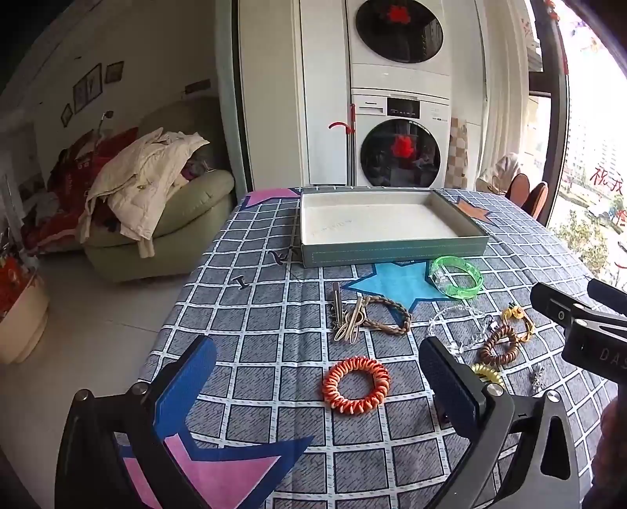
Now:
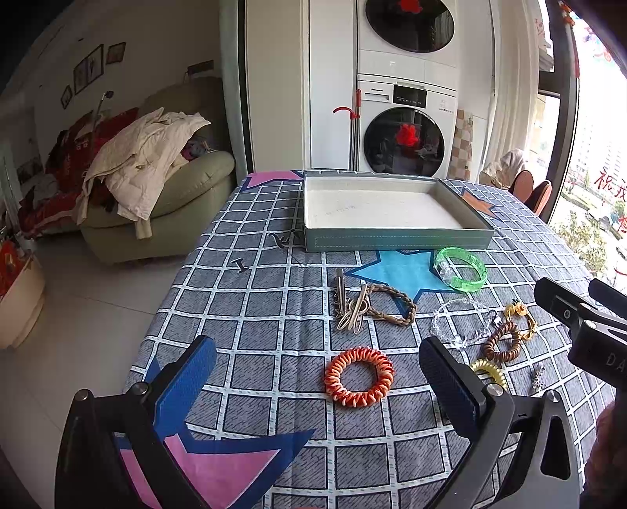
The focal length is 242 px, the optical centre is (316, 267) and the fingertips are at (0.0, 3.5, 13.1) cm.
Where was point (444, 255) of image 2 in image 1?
[439, 264]
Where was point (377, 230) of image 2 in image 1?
[373, 243]
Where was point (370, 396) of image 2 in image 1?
[367, 403]
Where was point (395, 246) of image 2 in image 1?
[391, 258]
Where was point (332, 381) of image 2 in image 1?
[330, 390]
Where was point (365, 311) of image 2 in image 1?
[361, 322]
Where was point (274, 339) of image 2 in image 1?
[274, 351]
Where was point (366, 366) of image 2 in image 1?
[363, 375]
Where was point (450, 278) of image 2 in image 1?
[445, 286]
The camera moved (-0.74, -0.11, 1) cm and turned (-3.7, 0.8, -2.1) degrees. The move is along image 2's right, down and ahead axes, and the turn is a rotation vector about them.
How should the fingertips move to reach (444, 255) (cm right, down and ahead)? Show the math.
Match in image 1: (439, 264)
Lens distortion: too large to triangulate
Depth by eye ≈ 29.9 cm
Right of the camera ≈ 17.7 cm
Down from the camera ≈ -1.8 cm
From the fingertips = (right, down, depth) - fingertips = (17.7, -1.8, 29.9) - (0.0, 3.5, 13.1) = (17.7, -5.3, 16.8) cm
Between the fingers? no
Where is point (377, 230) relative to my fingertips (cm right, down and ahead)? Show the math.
Match in image 1: (373, 243)
Lens distortion: small
Corrected for the turn = (373, 243) rotated by (3.7, -0.8, 2.1) degrees = (371, 229)
Parallax in x = 371 - 377 = -6 px, too small to triangulate
Depth by eye ≈ 29.0 cm
Right of the camera ≈ 7.6 cm
Down from the camera ≈ -4.7 cm
From the fingertips = (right, down, depth) - fingertips = (7.6, -4.7, 29.0) - (0.0, 3.5, 13.1) = (7.6, -8.2, 15.9) cm
Between the fingers? no
